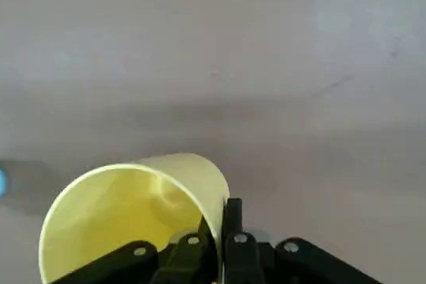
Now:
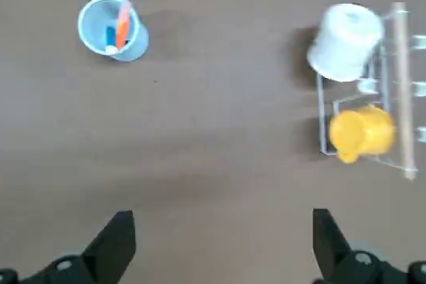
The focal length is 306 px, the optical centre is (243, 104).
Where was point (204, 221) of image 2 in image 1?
[397, 225]
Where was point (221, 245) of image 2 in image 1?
[422, 268]
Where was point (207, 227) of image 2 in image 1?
[401, 236]
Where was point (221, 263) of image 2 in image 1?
out of view
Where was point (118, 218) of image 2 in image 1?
on the gripper
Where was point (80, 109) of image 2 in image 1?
[206, 26]
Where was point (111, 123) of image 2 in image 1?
[253, 51]
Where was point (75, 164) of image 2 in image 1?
[195, 114]
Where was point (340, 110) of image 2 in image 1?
out of view
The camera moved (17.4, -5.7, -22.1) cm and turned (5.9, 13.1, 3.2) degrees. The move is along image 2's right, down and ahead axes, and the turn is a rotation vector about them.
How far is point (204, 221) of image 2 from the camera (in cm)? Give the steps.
In image 1: (397, 225)
Lens distortion: small
Without the rotation = (397, 225) rotated by (-5.9, -13.1, -3.2) degrees = (329, 244)
Shift in x = 329 - 204 = 125 px
Pixels from centre = 329 - 243 = 86 px
Depth = (focal length * move right - pixels from centre * move ahead) / shift = (306 * 17.4 - 86 * (-22.1)) / 125 = (5324.4 - (-1900.6)) / 125 = 7225 / 125 = 57.8 cm
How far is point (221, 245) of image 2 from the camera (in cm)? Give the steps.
In image 1: (422, 268)
Lens distortion: small
Without the rotation = (422, 268) rotated by (-5.9, -13.1, -3.2) degrees = (354, 283)
Shift in x = 354 - 221 = 133 px
Pixels from centre = 354 - 243 = 111 px
Depth = (focal length * move right - pixels from centre * move ahead) / shift = (306 * 17.4 - 111 * (-22.1)) / 133 = (5324.4 - (-2453.1)) / 133 = 7777.5 / 133 = 58.5 cm
